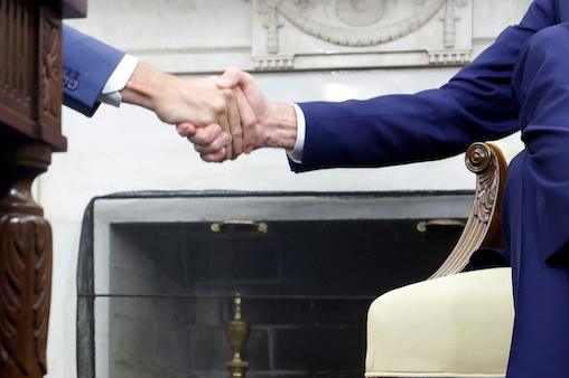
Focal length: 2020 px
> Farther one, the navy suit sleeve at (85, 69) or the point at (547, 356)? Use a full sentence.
Between the point at (547, 356) and the navy suit sleeve at (85, 69), the one that lies farther from the camera is the navy suit sleeve at (85, 69).
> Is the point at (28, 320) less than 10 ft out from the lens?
yes
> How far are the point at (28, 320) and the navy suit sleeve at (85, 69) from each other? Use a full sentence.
From the point at (28, 320) to the navy suit sleeve at (85, 69) it is 4.6 ft.
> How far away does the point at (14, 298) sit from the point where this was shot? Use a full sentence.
The distance between the camera and the point at (14, 298) comes out to 7.2 ft.
